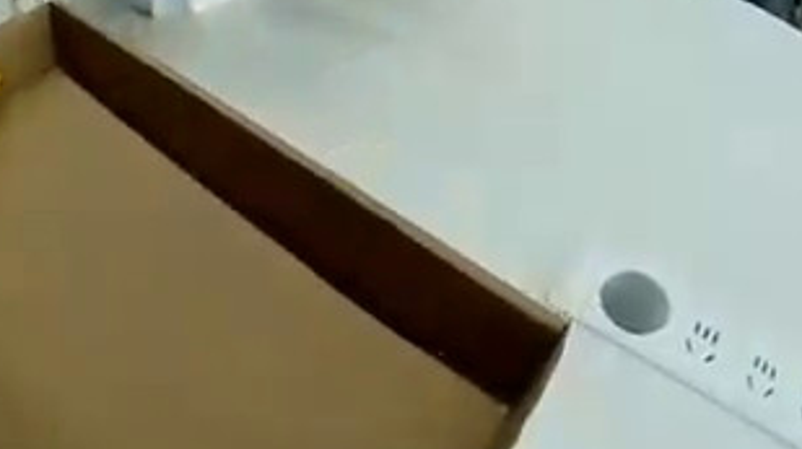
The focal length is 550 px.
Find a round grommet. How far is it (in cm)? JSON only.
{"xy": [637, 304], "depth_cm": 29.0}
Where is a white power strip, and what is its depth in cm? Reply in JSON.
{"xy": [792, 416], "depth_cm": 25.0}
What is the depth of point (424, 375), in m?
0.16
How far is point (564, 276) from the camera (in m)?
0.30
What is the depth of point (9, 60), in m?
0.20
